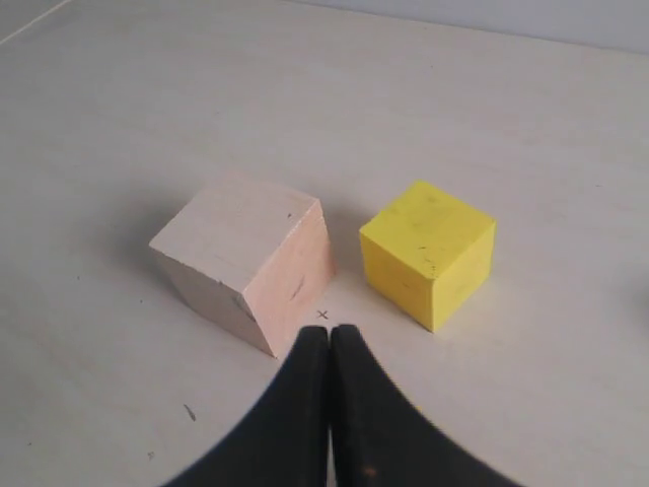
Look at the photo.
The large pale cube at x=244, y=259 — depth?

~29.3 centimeters

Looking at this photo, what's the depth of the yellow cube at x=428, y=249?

~30.1 centimeters

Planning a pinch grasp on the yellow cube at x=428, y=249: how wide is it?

~8.4 centimeters

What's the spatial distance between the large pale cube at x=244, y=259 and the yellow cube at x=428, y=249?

~11.0 centimeters

